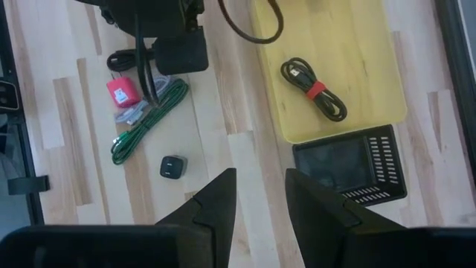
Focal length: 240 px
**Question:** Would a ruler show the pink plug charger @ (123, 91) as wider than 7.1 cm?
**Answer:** no

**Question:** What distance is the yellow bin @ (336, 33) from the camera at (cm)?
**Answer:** 41.2 cm

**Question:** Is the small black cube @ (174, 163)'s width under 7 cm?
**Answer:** yes

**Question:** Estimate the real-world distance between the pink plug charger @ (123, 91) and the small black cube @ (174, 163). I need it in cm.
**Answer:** 13.4 cm

